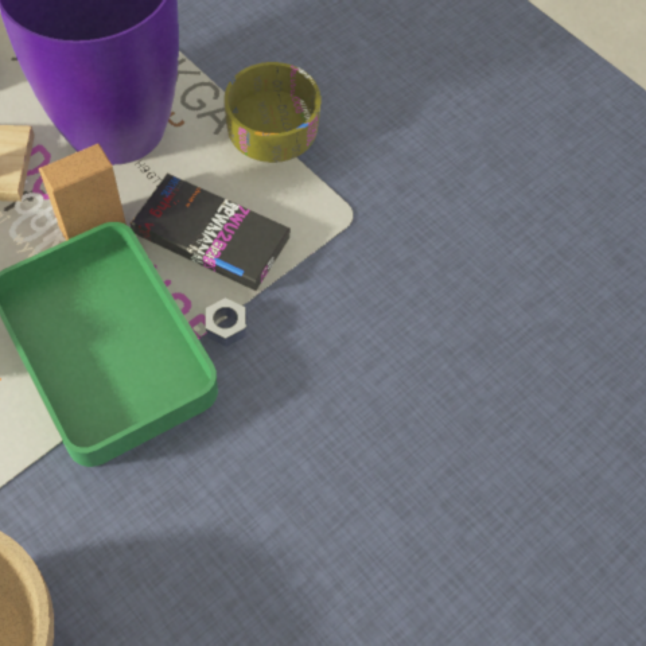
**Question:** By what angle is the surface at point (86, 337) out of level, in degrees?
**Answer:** 0

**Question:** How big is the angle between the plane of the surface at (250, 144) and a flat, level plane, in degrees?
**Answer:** 88

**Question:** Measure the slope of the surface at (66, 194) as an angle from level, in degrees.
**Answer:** 89

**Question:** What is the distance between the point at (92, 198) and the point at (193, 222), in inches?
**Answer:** 2.1

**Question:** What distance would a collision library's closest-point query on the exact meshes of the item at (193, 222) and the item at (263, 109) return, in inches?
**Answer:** 1.4

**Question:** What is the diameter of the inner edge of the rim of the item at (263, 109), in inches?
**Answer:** 1.9

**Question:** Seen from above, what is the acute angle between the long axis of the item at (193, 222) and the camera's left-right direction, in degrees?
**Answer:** 27

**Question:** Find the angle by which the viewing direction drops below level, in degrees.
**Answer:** 62

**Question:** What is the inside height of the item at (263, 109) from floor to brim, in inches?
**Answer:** 0.8

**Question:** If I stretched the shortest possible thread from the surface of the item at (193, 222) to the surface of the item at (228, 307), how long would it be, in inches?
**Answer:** 0.6

